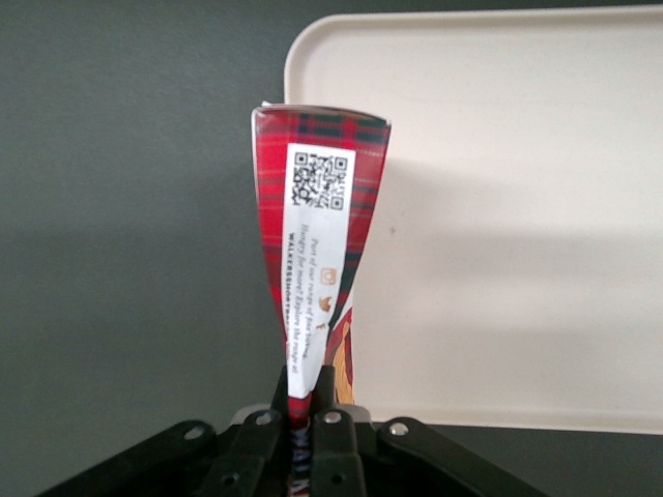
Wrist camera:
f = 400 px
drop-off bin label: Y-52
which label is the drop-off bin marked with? the drop-off bin is marked Y-52.
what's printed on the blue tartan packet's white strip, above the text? the packet is red tartan; a qr code
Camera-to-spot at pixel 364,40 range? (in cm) 24.8
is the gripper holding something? yes, the gripper has something pinched between its jaws.
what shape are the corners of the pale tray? the tray's corners are rounded.
